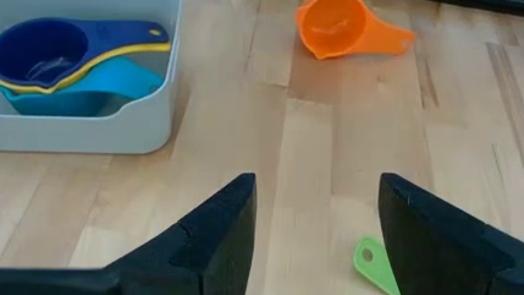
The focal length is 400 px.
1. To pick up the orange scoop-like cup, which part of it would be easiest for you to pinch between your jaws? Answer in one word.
Handle
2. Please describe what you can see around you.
A light wooden surface has an orange measuring cup lying on it near the top, and part of a small green utensil shows beside the right jaw. At the upper left is a pale grey bin holding nested measuring cups in dark blue, yellow and lighter blue. My two black jaws reach in from the bottom of the view.
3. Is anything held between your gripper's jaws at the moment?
No, they're open and empty.
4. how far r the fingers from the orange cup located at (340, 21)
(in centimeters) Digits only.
35.1
